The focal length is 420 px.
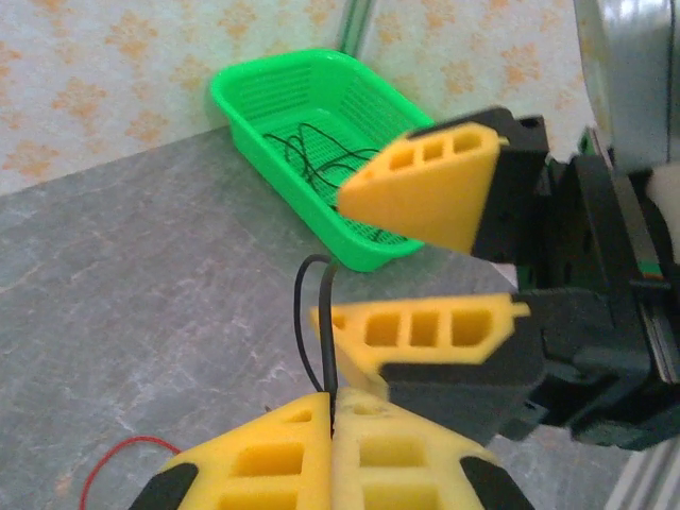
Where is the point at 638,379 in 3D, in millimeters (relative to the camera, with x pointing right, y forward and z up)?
(67, 91, -27)

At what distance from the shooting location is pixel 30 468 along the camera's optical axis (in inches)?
13.90

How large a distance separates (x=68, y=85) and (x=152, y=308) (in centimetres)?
26.8

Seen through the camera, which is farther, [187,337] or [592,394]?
[187,337]

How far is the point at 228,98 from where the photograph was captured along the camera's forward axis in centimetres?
58.7

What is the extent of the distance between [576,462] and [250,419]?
367 mm

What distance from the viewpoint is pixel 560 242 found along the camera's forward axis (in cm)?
13.4

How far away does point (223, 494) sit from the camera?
5.8 cm

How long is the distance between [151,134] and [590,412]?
612mm

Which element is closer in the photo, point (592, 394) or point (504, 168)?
point (592, 394)

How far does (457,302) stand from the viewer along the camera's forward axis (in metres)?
0.111

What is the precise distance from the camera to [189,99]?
585mm

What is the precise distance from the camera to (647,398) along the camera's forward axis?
100mm

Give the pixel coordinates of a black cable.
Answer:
(298, 315)

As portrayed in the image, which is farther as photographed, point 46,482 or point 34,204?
point 34,204

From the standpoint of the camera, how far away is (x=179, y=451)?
15.08 inches

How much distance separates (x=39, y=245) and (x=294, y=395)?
0.335 metres

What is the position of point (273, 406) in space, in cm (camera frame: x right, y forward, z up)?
(-6.3, 42.8, -15.5)
